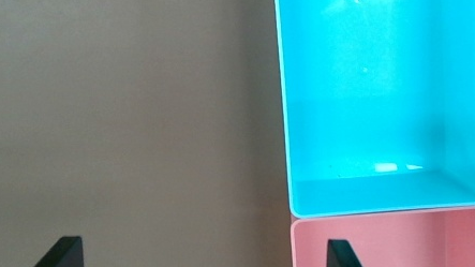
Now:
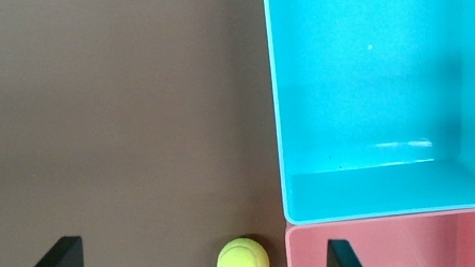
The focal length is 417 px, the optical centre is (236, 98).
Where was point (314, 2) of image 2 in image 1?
[318, 31]
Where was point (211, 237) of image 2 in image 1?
[221, 241]
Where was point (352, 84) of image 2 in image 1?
[349, 101]
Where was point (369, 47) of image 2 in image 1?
[364, 70]
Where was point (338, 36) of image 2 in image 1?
[337, 60]
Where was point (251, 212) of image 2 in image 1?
[259, 216]
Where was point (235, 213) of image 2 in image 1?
[245, 216]
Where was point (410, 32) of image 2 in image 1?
[398, 58]
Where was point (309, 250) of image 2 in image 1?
[311, 253]
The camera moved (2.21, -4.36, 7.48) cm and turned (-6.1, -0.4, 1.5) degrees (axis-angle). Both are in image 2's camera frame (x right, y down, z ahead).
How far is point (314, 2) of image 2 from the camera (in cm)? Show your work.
In image 1: (318, 31)
Lens distortion: small
With the camera's turn undone = (318, 31) rotated by (6.1, 0.4, -1.5) degrees = (321, -18)
Shift in y = -18 - 2 = -20 px
Pixels from centre = -18 - 98 = -116 px
Depth = (focal length × move down - pixels from centre × move ahead) / shift = (417 × (-4.36) - (-116) × 7.48) / (-20) = (-1818.12 - (-867.68)) / (-20) = -950.44 / (-20) = 47.5 cm
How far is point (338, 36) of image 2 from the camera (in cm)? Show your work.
In image 1: (337, 60)
Lens distortion: small
With the camera's turn undone = (337, 60) rotated by (6.1, 0.4, -1.5) degrees = (340, 12)
Shift in y = 12 - 36 = -24 px
Pixels from centre = 12 - 98 = -86 px
Depth = (focal length × move down - pixels from centre × move ahead) / shift = (417 × (-4.36) - (-86) × 7.48) / (-24) = (-1818.12 - (-643.28)) / (-24) = -1174.84 / (-24) = 49.0 cm
